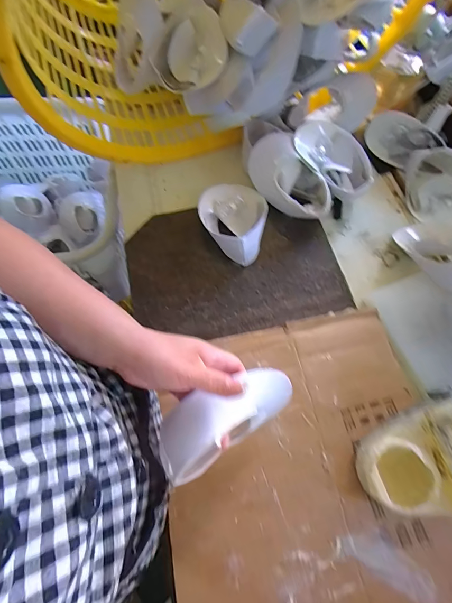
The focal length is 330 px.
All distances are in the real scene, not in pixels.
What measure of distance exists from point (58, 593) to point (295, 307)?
15.91 inches

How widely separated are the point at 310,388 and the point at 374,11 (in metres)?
0.59

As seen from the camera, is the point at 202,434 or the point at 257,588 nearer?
the point at 202,434

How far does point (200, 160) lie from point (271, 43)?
9.61 inches

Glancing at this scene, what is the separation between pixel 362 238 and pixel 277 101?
281 millimetres

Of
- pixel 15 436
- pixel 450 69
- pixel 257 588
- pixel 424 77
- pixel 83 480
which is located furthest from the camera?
pixel 424 77

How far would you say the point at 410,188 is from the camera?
601 millimetres

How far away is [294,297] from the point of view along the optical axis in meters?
0.52

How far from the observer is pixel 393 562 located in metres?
0.40

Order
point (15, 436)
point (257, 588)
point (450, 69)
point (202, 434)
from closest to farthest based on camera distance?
point (15, 436) < point (202, 434) < point (257, 588) < point (450, 69)

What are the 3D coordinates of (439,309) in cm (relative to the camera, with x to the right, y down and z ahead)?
(33.3, 1.0, 51.0)

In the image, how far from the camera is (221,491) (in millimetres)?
419

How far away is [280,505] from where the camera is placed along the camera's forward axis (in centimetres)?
41.5

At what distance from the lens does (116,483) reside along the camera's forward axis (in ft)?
0.88

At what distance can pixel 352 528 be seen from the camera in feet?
1.32

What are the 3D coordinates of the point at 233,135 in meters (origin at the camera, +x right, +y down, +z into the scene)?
(0.016, -0.342, 0.642)

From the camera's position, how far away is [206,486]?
1.374 feet

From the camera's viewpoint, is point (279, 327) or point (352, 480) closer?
point (352, 480)

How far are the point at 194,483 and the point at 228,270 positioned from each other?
296 mm

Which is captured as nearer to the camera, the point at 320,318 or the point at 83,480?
the point at 83,480

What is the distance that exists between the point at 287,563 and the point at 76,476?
30.0 centimetres

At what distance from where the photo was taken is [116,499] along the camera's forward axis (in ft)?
0.87

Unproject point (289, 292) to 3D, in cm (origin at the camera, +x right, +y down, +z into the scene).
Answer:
(10.2, -1.7, 52.5)
